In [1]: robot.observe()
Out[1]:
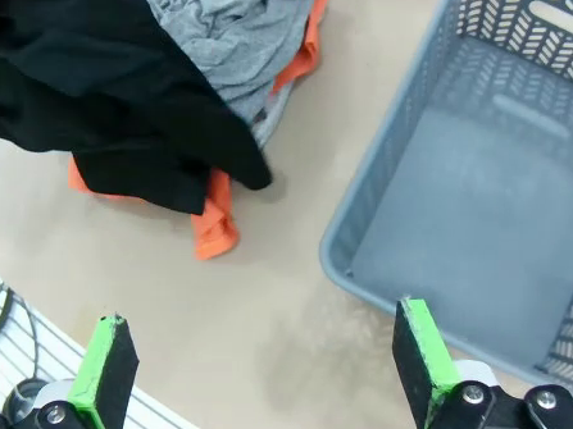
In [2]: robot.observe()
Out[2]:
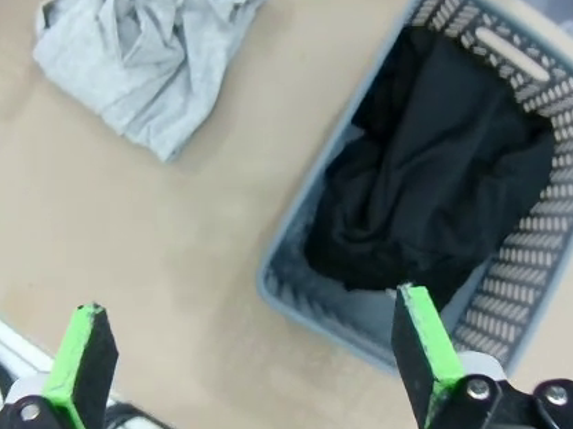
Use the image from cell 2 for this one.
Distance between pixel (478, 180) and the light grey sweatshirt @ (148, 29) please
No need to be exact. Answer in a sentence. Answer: They're about 0.32m apart.
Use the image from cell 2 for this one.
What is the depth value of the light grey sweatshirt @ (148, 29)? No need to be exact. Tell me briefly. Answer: About 0.42m from the camera.
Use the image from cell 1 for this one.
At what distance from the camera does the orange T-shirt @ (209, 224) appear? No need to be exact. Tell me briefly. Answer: Estimated at 0.42m.
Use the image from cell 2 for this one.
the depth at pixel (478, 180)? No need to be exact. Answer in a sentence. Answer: I'd say 0.40m.
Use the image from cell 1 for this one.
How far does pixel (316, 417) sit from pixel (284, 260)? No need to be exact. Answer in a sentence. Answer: I'd say 0.14m.
